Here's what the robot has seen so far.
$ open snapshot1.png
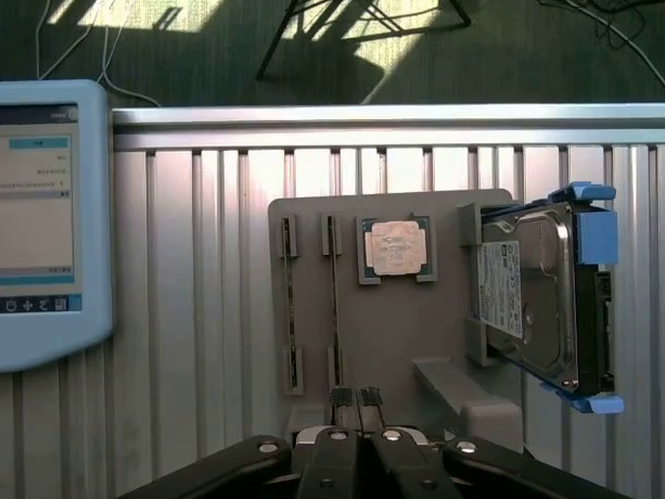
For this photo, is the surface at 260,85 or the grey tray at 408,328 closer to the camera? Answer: The grey tray at 408,328
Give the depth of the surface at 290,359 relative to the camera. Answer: ~34.5 centimeters
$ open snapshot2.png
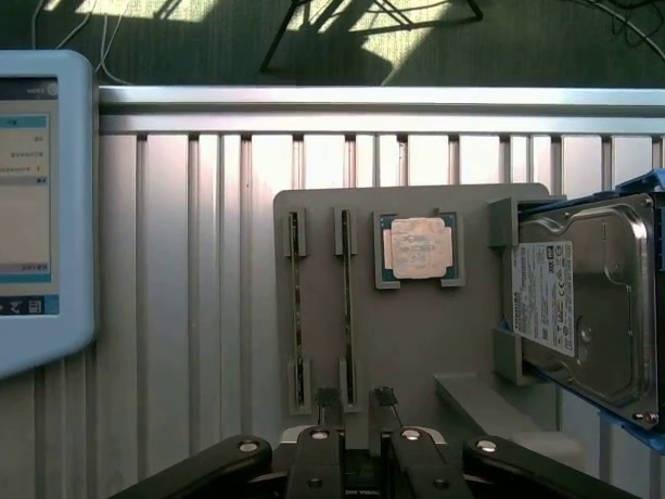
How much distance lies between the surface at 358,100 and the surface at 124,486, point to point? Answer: ~34.6 centimeters
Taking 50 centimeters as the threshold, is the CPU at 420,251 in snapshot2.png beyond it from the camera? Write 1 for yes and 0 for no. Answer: 0
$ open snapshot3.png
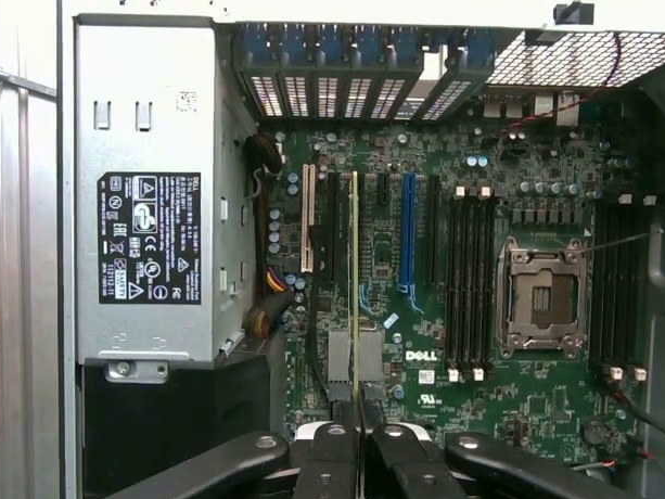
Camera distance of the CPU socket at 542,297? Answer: ~35.8 centimeters
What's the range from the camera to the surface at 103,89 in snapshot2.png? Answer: ~32.3 centimeters
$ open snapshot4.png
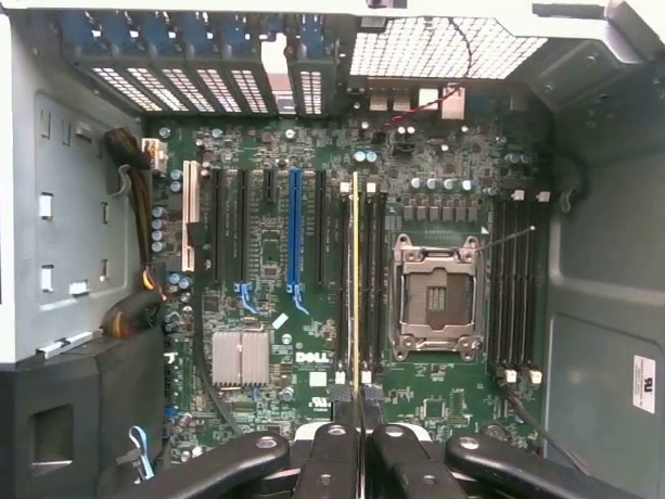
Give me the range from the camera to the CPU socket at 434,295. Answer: ~34.7 centimeters
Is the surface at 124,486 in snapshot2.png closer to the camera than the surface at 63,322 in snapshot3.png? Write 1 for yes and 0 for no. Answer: 0
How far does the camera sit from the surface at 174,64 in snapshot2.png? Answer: ~115.8 centimeters
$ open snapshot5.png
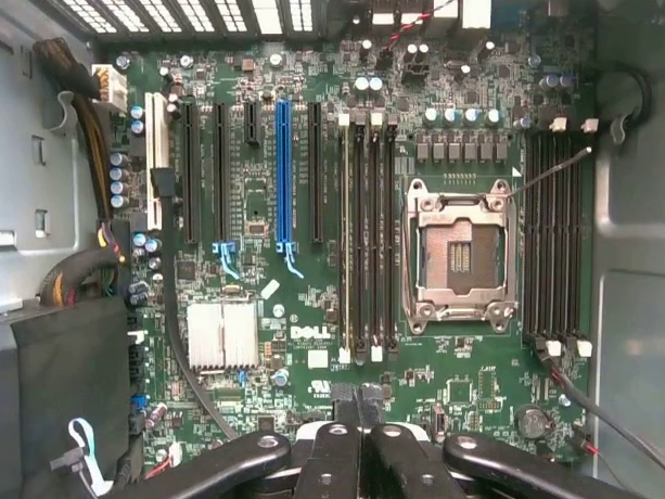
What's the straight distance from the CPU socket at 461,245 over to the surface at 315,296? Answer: ~10.3 centimeters
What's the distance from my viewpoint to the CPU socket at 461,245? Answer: ~28.4 centimeters
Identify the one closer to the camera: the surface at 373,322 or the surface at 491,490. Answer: The surface at 491,490
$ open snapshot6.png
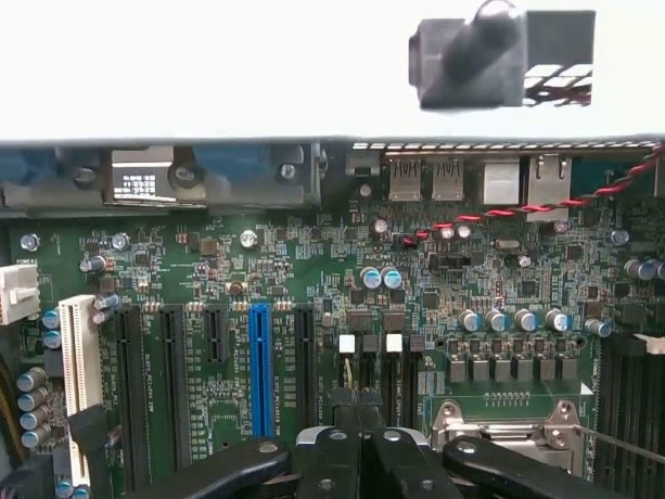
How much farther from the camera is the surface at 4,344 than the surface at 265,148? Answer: ~11.1 centimeters
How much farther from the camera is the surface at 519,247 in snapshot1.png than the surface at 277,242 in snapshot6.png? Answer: 7.0 centimeters
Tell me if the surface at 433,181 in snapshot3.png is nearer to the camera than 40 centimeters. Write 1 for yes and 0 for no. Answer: 1
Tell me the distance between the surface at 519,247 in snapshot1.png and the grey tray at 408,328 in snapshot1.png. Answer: ~12.7 centimeters
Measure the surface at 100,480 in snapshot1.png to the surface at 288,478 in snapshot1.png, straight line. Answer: ~36.1 centimeters
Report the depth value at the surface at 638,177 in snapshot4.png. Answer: ~25.8 centimeters
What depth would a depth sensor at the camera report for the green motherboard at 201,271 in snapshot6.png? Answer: ~19.6 centimeters
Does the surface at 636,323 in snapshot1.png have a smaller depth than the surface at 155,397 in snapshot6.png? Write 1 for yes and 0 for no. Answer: 0
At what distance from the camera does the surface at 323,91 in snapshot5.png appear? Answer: ~28.2 centimeters
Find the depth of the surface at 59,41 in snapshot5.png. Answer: ~21.4 centimeters
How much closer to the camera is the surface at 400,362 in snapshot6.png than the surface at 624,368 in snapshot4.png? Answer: 6.4 centimeters
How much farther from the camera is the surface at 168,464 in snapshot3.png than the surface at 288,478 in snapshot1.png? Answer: 11.6 centimeters
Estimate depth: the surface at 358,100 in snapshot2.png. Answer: ~32.8 centimeters
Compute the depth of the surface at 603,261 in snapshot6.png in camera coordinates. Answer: ~19.8 centimeters
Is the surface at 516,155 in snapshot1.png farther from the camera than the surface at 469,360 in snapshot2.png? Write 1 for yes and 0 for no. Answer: 1
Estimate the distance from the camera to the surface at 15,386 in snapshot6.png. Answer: ~19.4 centimeters
